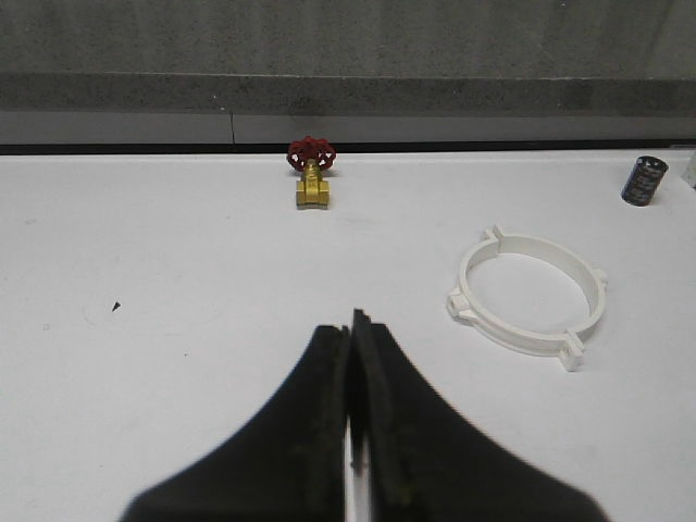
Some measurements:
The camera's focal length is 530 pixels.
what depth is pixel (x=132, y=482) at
The estimated depth of pixel (x=132, y=482) from the camera is 332 millimeters.
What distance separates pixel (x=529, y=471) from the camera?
From the viewpoint of this photo, pixel (x=529, y=471) is 66 millimeters away.
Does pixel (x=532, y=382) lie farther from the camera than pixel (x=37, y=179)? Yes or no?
no
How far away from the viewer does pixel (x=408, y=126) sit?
Pixel (x=408, y=126) sits 624 millimeters from the camera.
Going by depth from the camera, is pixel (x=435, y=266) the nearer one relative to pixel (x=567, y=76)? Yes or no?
yes
